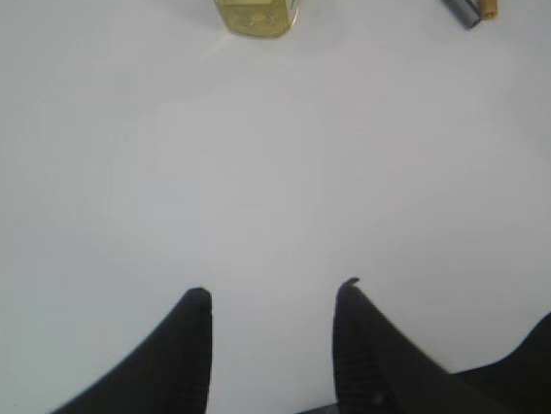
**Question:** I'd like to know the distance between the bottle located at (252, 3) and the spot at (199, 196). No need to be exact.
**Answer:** 15 cm

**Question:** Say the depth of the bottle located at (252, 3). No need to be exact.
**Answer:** 35 cm

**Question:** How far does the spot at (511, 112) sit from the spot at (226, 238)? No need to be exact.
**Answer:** 23 cm

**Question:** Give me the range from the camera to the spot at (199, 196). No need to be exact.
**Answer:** 37 cm

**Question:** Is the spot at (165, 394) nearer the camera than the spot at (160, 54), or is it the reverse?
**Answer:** the spot at (165, 394)

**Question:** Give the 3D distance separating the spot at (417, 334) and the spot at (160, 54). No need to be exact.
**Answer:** 30 cm

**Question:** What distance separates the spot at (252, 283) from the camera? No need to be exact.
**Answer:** 36 cm

